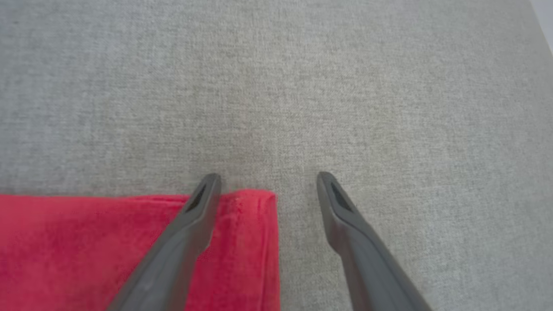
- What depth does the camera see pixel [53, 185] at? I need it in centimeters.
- 8.7 centimeters
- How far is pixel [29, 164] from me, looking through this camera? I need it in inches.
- 3.4 inches
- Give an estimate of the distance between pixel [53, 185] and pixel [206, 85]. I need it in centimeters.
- 7.1 centimeters
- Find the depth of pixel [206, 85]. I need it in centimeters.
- 11.0 centimeters
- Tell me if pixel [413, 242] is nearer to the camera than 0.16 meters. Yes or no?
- yes
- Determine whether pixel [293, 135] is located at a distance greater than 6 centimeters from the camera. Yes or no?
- yes
